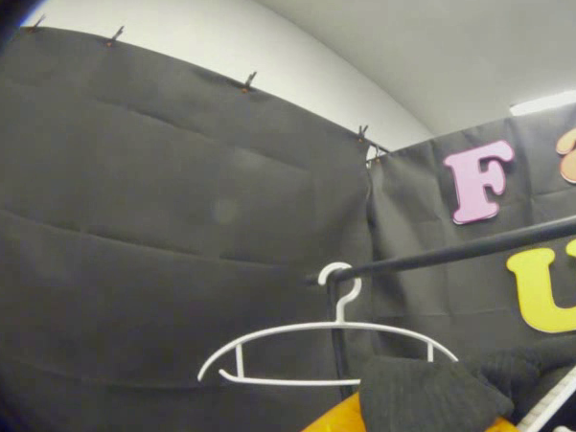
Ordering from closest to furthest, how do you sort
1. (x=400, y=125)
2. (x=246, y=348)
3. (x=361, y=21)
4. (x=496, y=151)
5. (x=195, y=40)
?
(x=246, y=348) < (x=496, y=151) < (x=195, y=40) < (x=361, y=21) < (x=400, y=125)

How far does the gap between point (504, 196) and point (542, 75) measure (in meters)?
2.016

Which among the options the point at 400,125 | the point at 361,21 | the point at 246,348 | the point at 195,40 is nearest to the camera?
the point at 246,348

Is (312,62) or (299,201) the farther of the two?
(312,62)

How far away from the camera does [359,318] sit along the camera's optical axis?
102.3cm

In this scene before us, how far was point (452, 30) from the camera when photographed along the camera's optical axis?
1679 mm

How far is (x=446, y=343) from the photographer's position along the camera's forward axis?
2.715 ft

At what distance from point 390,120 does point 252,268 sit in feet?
6.463

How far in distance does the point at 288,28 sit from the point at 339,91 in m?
0.724

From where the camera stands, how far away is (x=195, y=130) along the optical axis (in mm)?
971

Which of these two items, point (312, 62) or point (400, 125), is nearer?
point (312, 62)

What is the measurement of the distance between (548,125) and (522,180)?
30.7 centimetres

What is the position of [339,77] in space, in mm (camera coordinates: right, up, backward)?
(301, 1166, -2042)

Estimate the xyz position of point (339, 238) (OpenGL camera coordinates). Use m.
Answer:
(0.195, -0.095, -1.144)

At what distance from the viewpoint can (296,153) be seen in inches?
47.01

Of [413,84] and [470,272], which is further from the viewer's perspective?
[413,84]

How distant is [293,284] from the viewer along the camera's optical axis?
0.951 meters

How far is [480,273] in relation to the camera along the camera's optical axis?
838 mm

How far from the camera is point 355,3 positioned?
173.6 centimetres

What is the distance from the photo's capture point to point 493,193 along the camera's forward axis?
3.028 ft

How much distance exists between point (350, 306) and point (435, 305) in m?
0.304

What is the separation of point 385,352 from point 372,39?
2448 mm

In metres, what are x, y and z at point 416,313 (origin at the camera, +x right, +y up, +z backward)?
(0.435, -0.401, -0.963)
